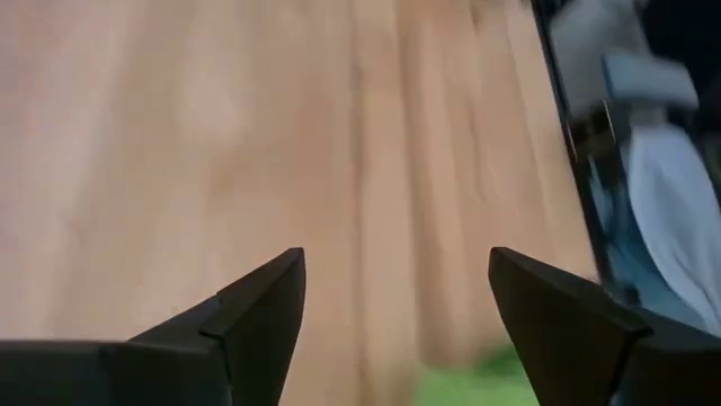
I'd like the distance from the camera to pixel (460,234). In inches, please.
Roughly 12.5 in.
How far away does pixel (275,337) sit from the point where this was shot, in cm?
The camera is 8.3 cm from pixel (275,337).
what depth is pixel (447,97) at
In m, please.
I'd estimate 0.375 m.
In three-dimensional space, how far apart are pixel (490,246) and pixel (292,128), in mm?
200 mm or so.
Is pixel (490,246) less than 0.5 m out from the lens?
Yes
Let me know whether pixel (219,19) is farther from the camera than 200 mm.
Yes
